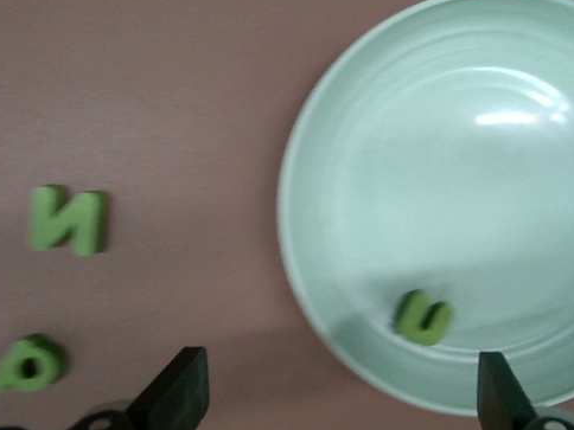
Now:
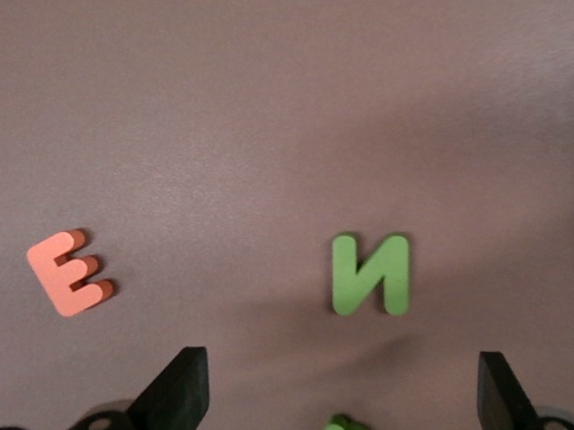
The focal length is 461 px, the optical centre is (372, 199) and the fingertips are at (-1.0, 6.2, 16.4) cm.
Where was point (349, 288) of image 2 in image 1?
[43, 229]
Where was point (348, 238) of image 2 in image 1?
[47, 189]
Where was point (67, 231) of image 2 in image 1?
out of view
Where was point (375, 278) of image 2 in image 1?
[68, 225]
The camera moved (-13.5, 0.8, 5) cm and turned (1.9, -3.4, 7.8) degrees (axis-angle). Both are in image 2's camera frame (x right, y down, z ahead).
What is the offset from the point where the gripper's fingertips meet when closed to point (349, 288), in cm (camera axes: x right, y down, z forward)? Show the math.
In image 1: (43, 229)
Lens distortion: small
Without the rotation = (43, 229) rotated by (-1.9, 3.4, -7.8) degrees = (89, 284)
Parallax in x = 89 - 349 = -260 px
Pixels from centre = 89 - 372 = -283 px
Depth = (focal length * move right - pixels from centre * move ahead) / parallax = (461 * (-13.5) - (-283) * 5) / (-260) = (-6223.5 - (-1415)) / (-260) = -4808.5 / (-260) = 18.5 cm
Right of the camera = (x - centre x) * depth / focal length = (349 - 372) * 18.5 / 461 = -0.9 cm
Down from the camera = (y - centre y) * depth / focal length = (288 - 199) * 18.5 / 461 = 3.6 cm
Offset = (right, down, depth) - fingertips = (-0.9, 3.6, 18.5) - (-1.0, 6.2, 16.4) = (0.1, -2.6, 2.1) cm
Between the fingers? no
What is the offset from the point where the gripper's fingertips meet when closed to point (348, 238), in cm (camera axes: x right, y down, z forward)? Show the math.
In image 1: (47, 189)
Lens distortion: small
Without the rotation = (47, 189) rotated by (-1.9, 3.4, -7.8) degrees = (88, 245)
Parallax in x = 88 - 348 = -260 px
Pixels from centre = 88 - 372 = -284 px
Depth = (focal length * move right - pixels from centre * move ahead) / parallax = (461 * (-13.5) - (-284) * 5) / (-260) = (-6223.5 - (-1420)) / (-260) = -4803.5 / (-260) = 18.5 cm
Right of the camera = (x - centre x) * depth / focal length = (348 - 372) * 18.5 / 461 = -1.0 cm
Down from the camera = (y - centre y) * depth / focal length = (238 - 199) * 18.5 / 461 = 1.6 cm
Offset = (right, down, depth) - fingertips = (-1.0, 1.6, 18.5) - (-1.0, 6.2, 16.4) = (0.0, -4.6, 2.1) cm
Between the fingers? no
